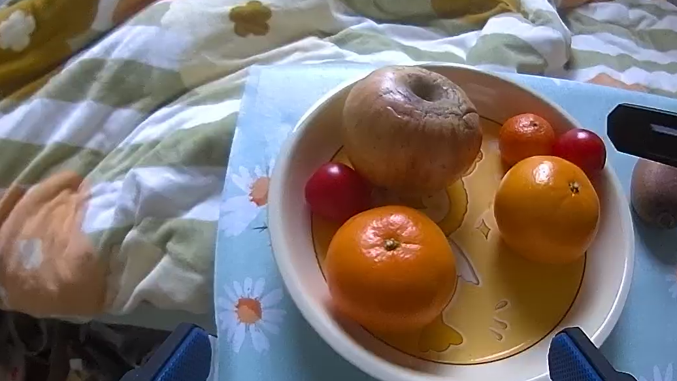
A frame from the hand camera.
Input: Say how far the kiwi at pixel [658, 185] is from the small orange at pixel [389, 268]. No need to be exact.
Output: Estimated: 19 cm.
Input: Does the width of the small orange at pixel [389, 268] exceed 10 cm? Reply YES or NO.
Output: NO.
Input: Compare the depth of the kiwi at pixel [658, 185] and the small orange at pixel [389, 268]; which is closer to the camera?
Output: I'd say the small orange.
